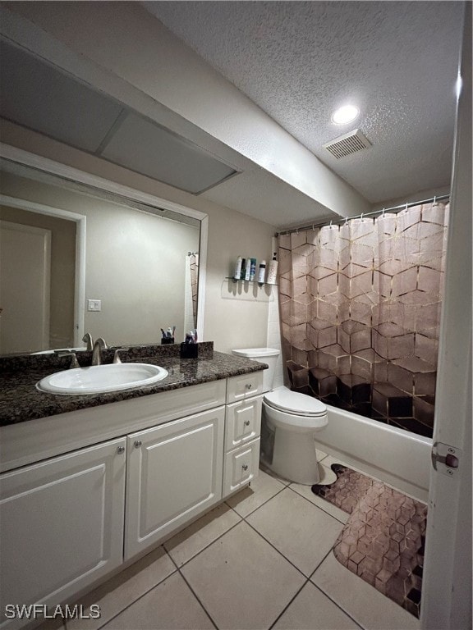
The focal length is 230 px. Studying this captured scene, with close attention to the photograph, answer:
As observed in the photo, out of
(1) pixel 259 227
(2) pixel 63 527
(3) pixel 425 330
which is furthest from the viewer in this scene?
(1) pixel 259 227

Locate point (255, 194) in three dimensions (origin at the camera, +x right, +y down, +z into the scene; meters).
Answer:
(0.13, -0.82, 1.57)

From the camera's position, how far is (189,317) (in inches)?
64.6

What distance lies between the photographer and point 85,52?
29.8 inches

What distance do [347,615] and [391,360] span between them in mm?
1288

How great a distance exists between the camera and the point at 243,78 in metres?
1.05

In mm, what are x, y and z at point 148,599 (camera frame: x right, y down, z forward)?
(-349, 1126, 911)

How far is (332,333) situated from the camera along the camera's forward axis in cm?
187

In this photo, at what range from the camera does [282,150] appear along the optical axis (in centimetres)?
132

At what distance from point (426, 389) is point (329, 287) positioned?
3.06 ft

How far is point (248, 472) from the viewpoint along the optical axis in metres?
1.40

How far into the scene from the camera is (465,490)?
1.62 ft

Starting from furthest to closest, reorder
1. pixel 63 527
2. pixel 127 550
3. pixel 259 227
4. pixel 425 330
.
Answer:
pixel 259 227 > pixel 425 330 > pixel 127 550 > pixel 63 527

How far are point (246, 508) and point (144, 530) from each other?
2.00ft

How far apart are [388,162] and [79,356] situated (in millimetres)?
2272

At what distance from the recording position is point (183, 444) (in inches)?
42.6

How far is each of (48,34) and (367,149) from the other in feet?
5.26

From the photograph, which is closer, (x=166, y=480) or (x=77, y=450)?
(x=77, y=450)

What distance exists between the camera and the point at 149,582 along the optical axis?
969 mm

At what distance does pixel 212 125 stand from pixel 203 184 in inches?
17.7

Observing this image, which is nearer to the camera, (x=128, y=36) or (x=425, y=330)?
(x=128, y=36)

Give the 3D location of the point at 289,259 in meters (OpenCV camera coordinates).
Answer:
(0.48, -0.50, 2.09)

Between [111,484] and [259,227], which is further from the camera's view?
[259,227]
